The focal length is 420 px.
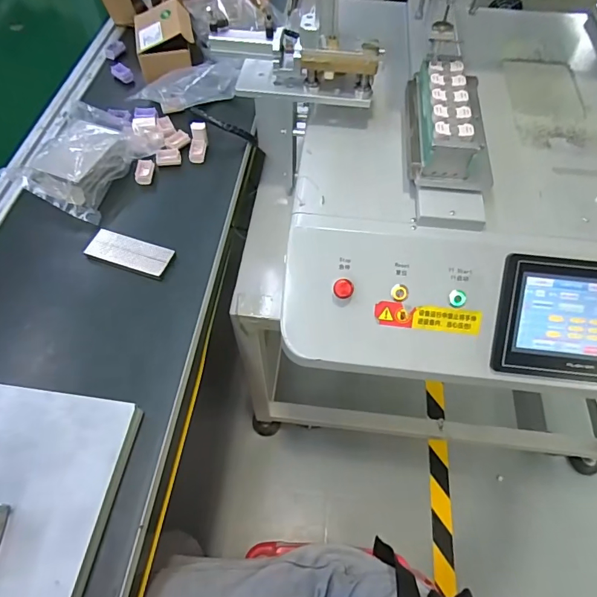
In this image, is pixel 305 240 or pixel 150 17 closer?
pixel 305 240

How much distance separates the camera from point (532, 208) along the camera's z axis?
1.792 feet

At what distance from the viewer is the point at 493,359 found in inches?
20.54

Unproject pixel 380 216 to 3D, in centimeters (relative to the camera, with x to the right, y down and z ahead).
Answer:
(10.5, -10.6, 54.5)

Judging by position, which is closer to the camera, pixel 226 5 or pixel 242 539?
pixel 226 5

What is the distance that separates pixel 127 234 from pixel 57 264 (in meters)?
0.095

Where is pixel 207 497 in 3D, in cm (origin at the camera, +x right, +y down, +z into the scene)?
(-22.5, 49.2, 104.3)

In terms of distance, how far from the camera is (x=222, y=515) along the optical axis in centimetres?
103.9

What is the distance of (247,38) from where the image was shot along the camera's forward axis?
1.860 ft

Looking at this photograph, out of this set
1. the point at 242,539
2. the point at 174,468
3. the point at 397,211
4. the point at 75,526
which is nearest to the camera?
the point at 75,526

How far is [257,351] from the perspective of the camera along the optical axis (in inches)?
28.85

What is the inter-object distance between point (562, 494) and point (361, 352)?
37.95 inches

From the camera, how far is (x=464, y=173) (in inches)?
20.37

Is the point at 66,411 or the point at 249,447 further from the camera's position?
the point at 249,447

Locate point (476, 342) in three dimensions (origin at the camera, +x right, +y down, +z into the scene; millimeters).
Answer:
(220, 54, 525)

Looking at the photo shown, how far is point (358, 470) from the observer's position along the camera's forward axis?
1125 mm

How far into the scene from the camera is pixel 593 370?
20.21 inches

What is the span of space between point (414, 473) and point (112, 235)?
0.960 meters

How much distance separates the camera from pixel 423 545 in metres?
1.036

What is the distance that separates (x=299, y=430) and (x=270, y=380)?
187 mm

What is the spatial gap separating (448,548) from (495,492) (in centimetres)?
19.5

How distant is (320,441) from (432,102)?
0.901 metres

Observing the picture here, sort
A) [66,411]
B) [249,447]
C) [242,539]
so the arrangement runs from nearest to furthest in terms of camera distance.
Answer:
[66,411] < [242,539] < [249,447]
